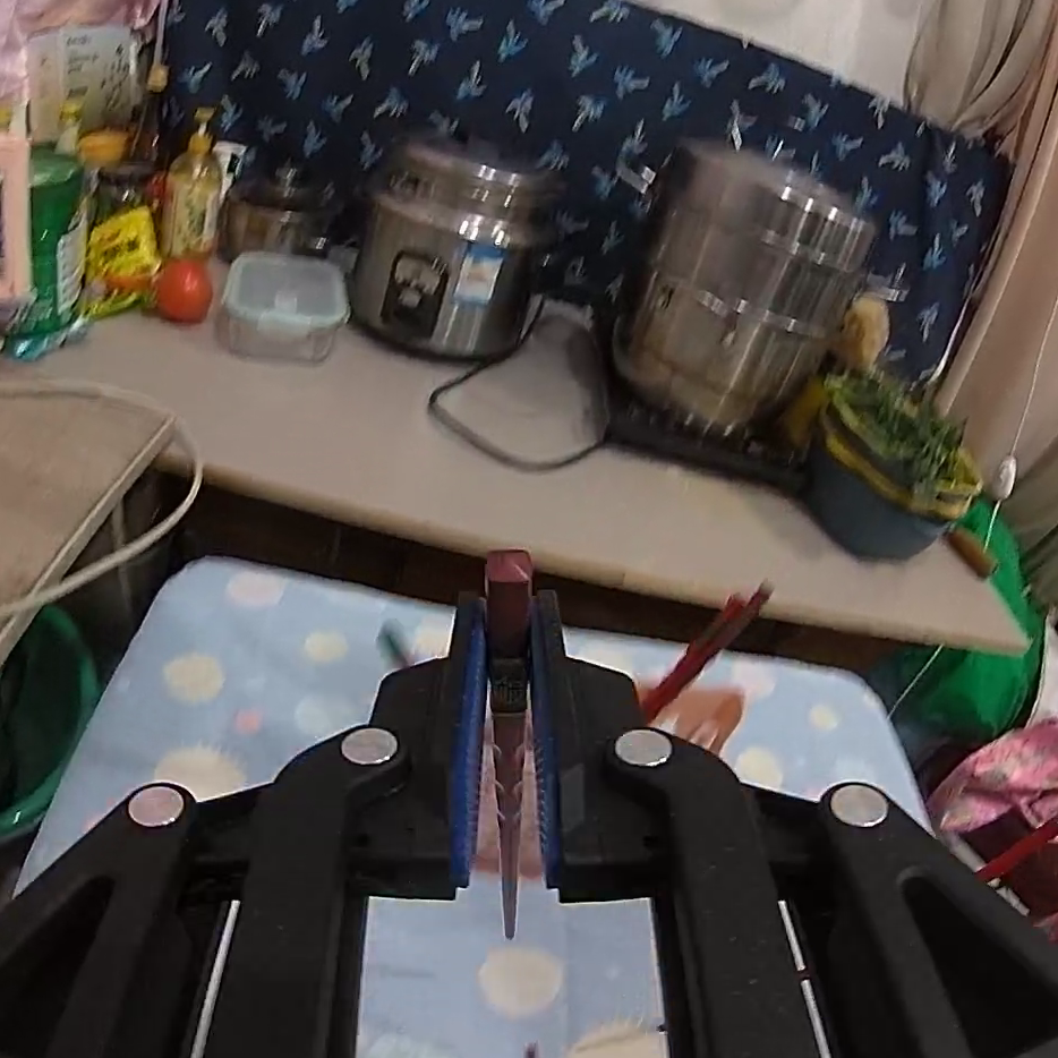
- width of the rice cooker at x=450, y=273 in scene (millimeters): 227
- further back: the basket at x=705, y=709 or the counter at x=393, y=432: counter
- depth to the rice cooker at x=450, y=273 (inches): 31.7
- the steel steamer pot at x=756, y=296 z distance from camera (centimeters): 71.9
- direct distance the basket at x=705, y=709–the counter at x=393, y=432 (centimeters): 45.0
